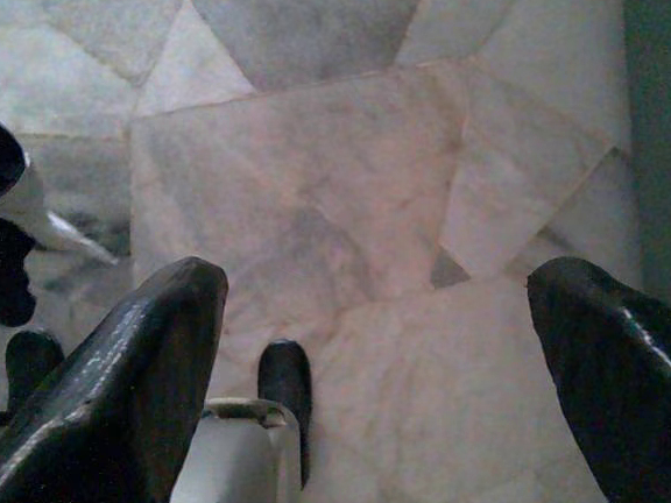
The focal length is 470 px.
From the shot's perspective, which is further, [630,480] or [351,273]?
[351,273]

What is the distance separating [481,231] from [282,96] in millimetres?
333

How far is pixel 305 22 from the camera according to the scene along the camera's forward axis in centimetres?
65.3

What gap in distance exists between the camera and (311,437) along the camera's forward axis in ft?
2.07

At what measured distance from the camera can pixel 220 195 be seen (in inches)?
25.14

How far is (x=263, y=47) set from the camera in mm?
649

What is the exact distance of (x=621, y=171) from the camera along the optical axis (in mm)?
664

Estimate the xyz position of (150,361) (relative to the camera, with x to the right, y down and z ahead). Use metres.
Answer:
(-0.025, 0.015, 0.065)

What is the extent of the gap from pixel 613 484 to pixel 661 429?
1.6 centimetres

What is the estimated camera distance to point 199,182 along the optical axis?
0.64 meters

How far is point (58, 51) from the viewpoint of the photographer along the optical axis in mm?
641

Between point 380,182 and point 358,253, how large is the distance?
4.04 inches

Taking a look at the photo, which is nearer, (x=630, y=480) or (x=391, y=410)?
(x=630, y=480)

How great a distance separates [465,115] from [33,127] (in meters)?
0.59

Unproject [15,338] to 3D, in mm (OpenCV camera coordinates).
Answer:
(-410, 111, 611)

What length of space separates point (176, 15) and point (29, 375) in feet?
1.65

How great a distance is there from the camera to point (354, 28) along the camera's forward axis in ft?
2.15

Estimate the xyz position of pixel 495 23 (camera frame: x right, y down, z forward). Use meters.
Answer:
(0.228, -0.323, 0.660)

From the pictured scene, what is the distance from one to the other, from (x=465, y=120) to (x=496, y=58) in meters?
0.10

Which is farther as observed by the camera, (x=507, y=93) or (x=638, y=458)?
(x=507, y=93)

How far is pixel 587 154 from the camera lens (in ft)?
2.17
